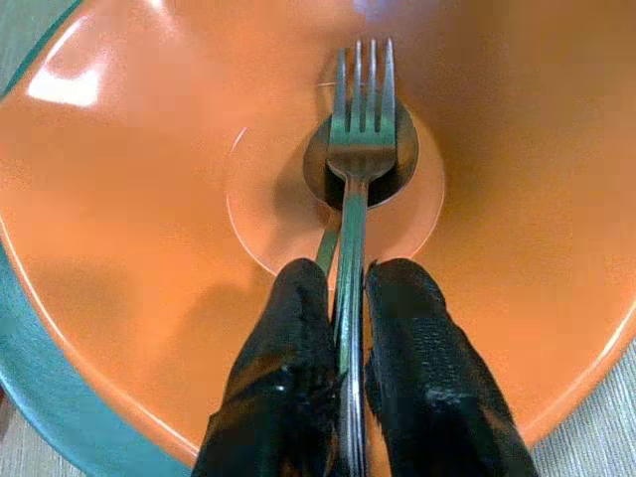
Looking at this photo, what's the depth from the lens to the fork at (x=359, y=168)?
13.6 centimeters
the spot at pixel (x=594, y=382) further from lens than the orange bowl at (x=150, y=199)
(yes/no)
no
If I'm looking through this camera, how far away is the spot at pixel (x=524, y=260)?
11.1 centimeters
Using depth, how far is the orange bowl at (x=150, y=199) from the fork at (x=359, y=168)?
7.5 centimeters
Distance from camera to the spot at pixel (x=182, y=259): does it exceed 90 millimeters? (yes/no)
yes
